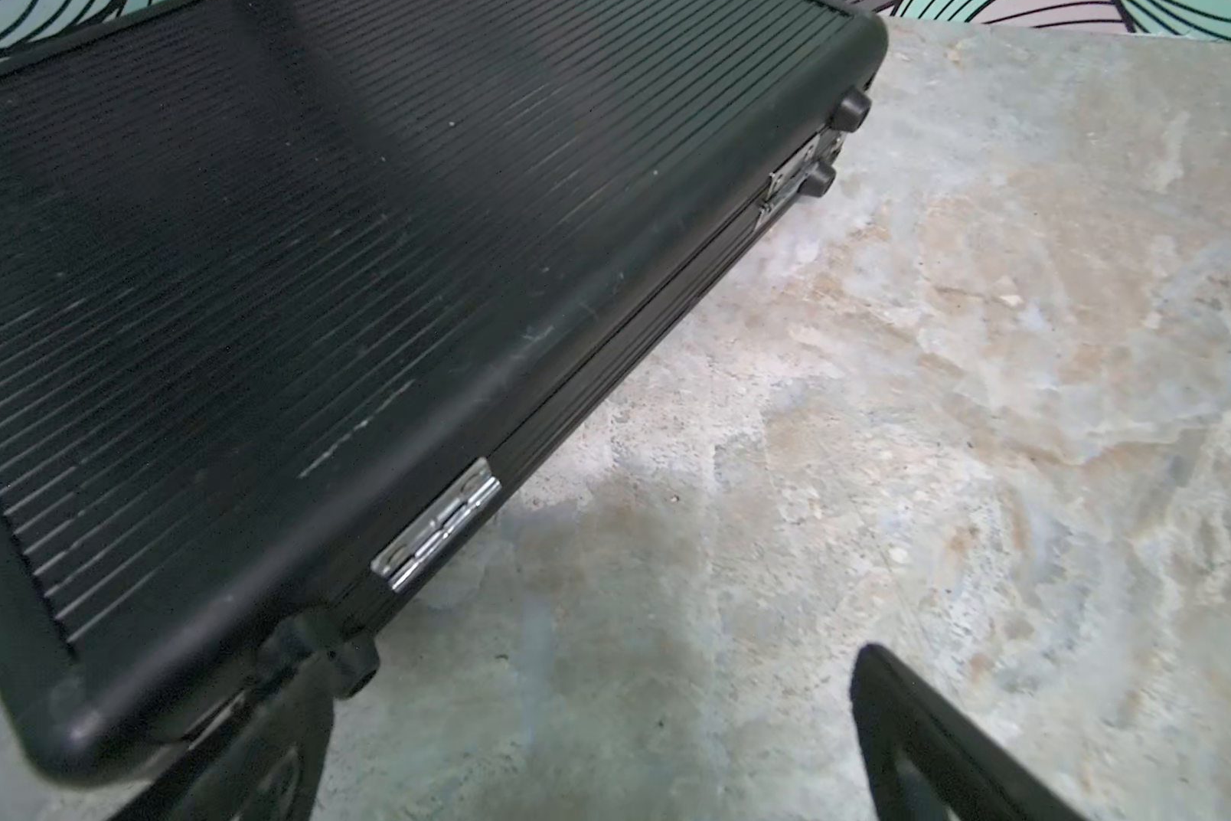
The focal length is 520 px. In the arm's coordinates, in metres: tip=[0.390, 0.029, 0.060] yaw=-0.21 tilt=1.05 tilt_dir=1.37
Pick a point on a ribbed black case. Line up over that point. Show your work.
Ribbed black case: at (280, 253)
Going straight down, the gripper lands at: (592, 685)
Error right in the picture ~ -0.083 m
Error up in the picture ~ 0.091 m
Picture right, in the arm's axes = (cos(yaw), sin(yaw)) = (cos(-0.21), sin(-0.21)) = (0.978, -0.208)
Picture up, in the arm's axes = (-sin(yaw), cos(yaw)) = (0.208, 0.978)
Move = error right * picture right + error up * picture up = -0.083 * (0.978, -0.208) + 0.091 * (0.208, 0.978) = (-0.062, 0.106) m
Target = tip + move = (0.390, 0.029) + (-0.062, 0.106) = (0.328, 0.135) m
Distance to move = sqrt((-0.062)**2 + 0.106**2) = 0.123 m
Lined up before moving (within 0.02 m)? 0.123 >= 0.02, so no
